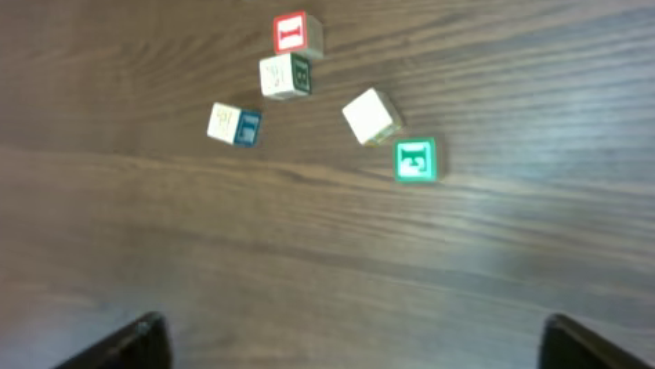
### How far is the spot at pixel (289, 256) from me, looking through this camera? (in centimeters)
39.4 cm

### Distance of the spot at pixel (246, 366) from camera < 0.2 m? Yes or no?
No

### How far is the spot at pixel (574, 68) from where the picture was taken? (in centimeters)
28.7 cm

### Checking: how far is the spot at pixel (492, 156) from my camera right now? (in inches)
12.3 in

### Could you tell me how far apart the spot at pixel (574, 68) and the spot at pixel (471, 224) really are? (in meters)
0.127 m

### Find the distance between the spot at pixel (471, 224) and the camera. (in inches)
12.6 in

